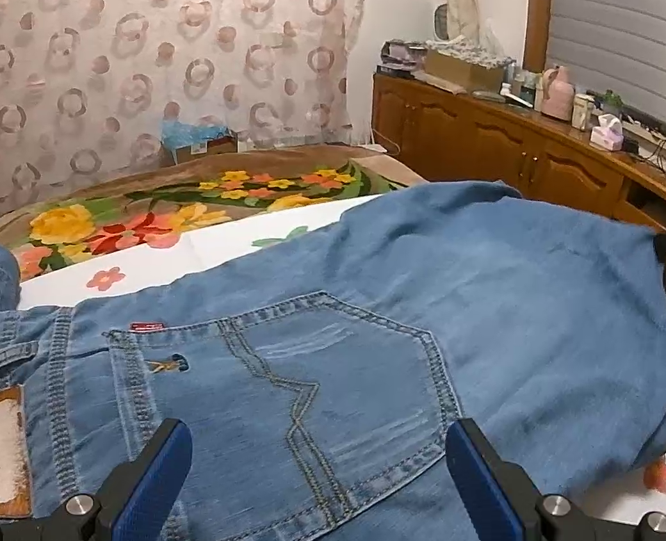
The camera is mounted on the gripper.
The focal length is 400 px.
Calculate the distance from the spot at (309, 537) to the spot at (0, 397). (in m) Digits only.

0.17

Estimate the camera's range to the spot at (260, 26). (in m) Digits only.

1.64

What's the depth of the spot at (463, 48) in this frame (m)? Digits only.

1.65

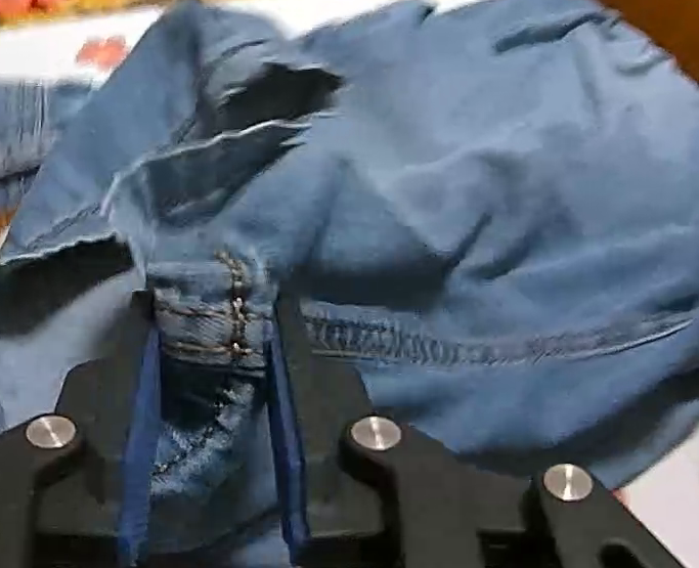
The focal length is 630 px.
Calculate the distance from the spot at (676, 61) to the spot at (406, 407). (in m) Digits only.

1.43

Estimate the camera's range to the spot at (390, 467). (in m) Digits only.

0.08

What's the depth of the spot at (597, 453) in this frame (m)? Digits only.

0.21

